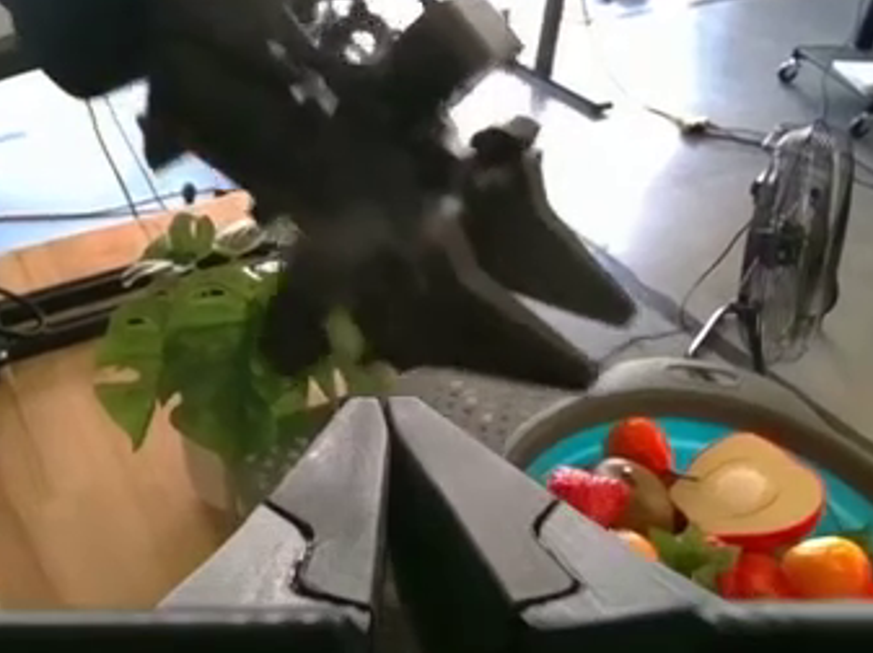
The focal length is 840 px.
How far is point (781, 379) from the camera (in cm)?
194.1
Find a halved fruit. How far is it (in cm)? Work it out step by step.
Position in the image: (749, 493)
Opposite edges: (696, 456), (805, 535)
Apparent size = √((805 − 696)² + (535 − 456)²) = 135 px
Physical size ≈ 5.5 cm
Depth = focal length × physical size / apparent size = 840 × 5.5 / 135 = 34.2 cm
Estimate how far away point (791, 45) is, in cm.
370.8
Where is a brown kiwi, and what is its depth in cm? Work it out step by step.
Position in the image: (651, 514)
Opposite edges: (622, 460), (651, 527)
Apparent size = √((651 − 622)² + (527 − 460)²) = 73 px
Physical size ≈ 3.1 cm
Depth = focal length × physical size / apparent size = 840 × 3.1 / 73 = 35.7 cm
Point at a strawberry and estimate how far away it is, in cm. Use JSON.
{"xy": [599, 493], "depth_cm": 35.3}
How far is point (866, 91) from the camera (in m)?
2.939
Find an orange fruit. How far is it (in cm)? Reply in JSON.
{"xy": [825, 563], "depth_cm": 32.5}
